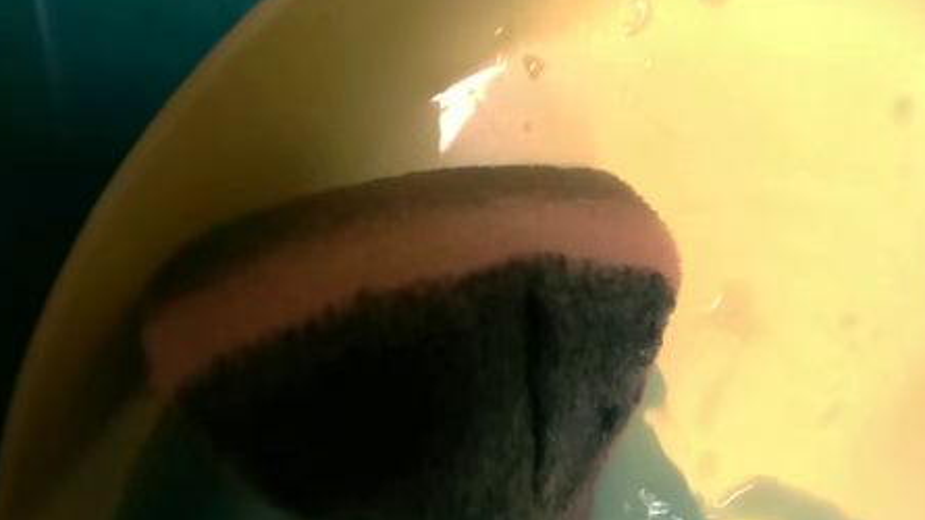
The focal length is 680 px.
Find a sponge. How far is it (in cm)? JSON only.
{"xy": [402, 335], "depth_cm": 7.1}
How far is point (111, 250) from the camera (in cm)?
7.2
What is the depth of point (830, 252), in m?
0.096
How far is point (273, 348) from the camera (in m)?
0.070
